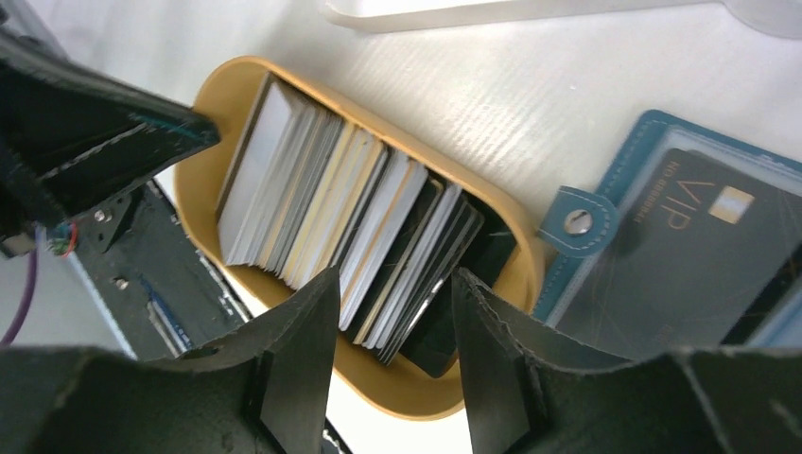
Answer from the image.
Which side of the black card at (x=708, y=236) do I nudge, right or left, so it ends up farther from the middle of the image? left
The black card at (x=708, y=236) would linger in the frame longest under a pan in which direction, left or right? right
